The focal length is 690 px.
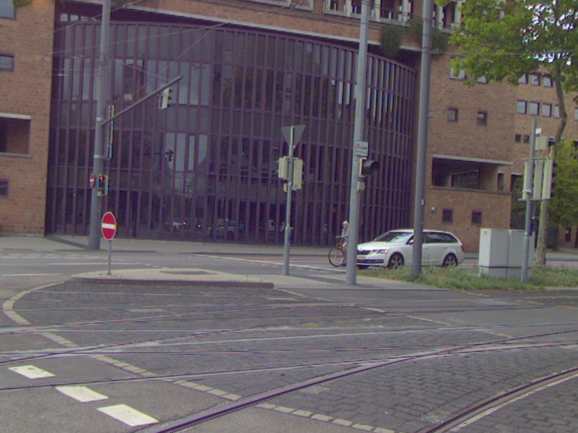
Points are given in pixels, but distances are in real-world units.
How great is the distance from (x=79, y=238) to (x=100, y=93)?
827 centimetres

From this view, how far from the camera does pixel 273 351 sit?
8.08 meters

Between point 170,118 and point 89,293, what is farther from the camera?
point 170,118

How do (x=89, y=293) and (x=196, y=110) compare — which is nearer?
(x=89, y=293)

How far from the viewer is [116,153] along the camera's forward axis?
37335 millimetres

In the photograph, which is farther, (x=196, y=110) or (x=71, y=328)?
(x=196, y=110)

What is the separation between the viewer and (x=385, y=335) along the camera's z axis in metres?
9.82

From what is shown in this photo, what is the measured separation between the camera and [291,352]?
8.05 meters

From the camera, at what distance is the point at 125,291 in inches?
516

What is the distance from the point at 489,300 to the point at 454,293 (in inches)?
49.4

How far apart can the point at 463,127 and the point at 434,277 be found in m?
31.5

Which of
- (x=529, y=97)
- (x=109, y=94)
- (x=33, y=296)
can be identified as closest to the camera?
(x=33, y=296)

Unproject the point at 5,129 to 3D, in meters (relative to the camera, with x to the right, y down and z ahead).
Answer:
(-16.32, -4.85, 38.23)

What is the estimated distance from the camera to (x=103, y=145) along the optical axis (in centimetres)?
3054

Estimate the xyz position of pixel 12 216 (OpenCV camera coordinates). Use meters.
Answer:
(-15.08, 0.00, 36.23)

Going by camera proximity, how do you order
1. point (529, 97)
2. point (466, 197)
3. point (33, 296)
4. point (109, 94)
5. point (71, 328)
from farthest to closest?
point (529, 97)
point (466, 197)
point (109, 94)
point (33, 296)
point (71, 328)

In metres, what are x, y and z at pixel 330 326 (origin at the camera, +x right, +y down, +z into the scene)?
(0.60, 1.57, 10.44)

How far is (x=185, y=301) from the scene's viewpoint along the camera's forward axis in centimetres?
1225

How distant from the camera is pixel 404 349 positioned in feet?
29.0

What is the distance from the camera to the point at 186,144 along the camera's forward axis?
37.9 m

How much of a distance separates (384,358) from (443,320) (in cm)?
399

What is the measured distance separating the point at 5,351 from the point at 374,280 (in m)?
12.1

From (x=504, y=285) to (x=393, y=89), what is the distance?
2817 cm
